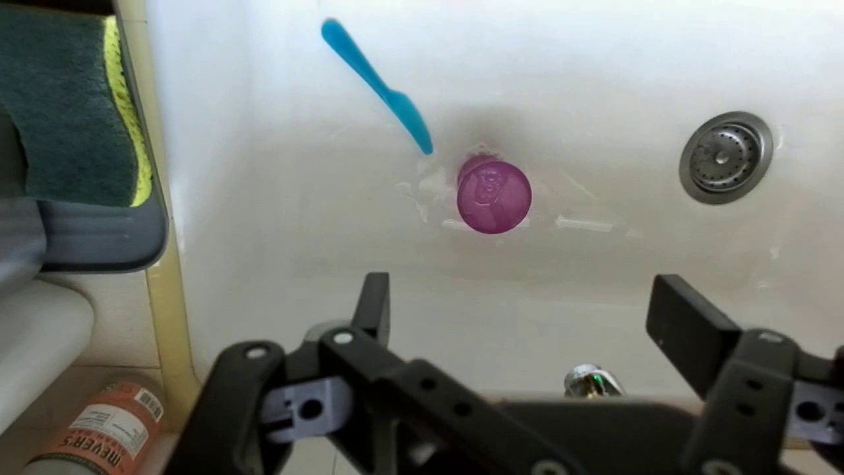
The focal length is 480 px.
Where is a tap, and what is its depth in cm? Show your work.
Position in the image: (591, 380)
Edge pixels: (564, 381), (617, 381)
Size in the image = 617 - 564 = 53 px
Physical size: about 2.5 cm
Distance = focal length * physical size / size in the image = 480 * 2.5 / 53 = 22.6 cm
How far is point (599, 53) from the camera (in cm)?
52.3
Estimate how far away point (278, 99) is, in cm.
51.8
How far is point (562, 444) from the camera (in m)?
0.084
